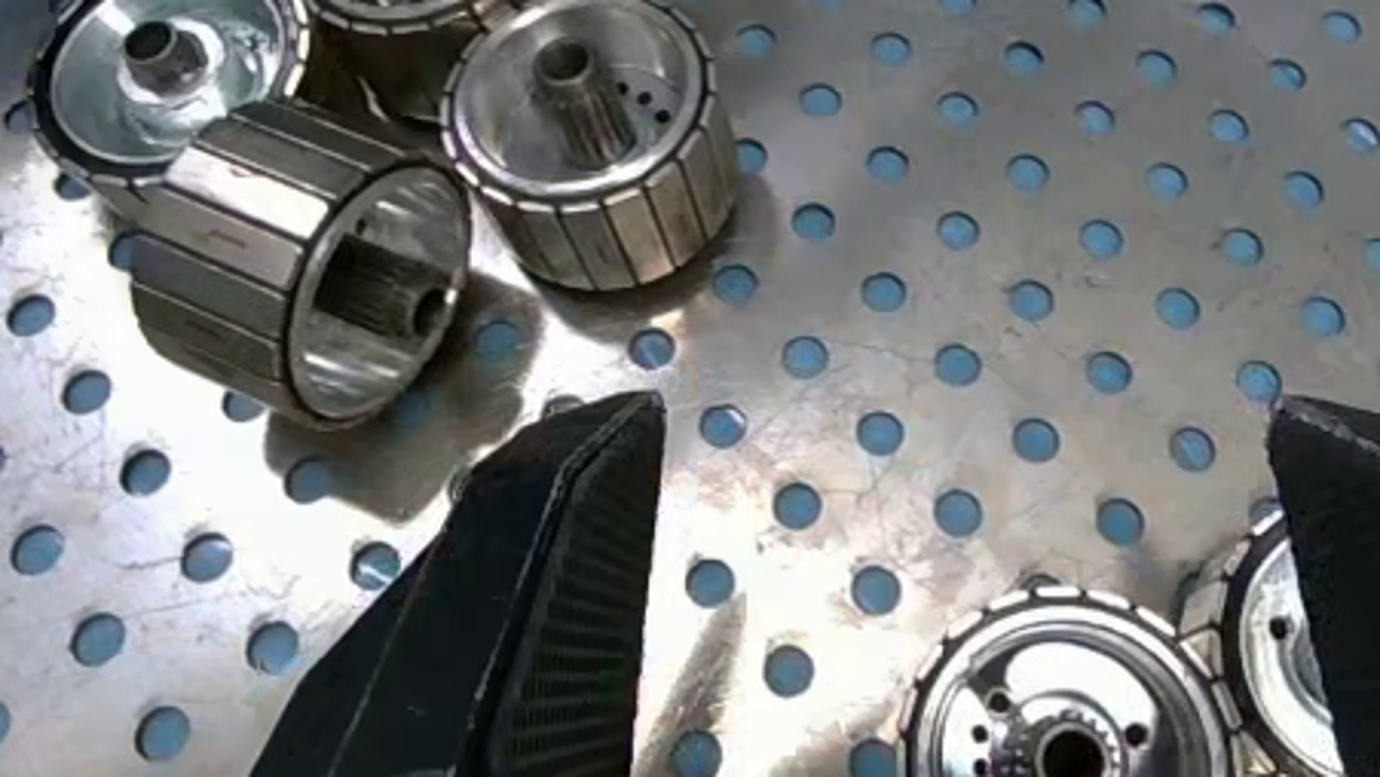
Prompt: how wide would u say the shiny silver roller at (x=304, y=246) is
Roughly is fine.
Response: 4 cm

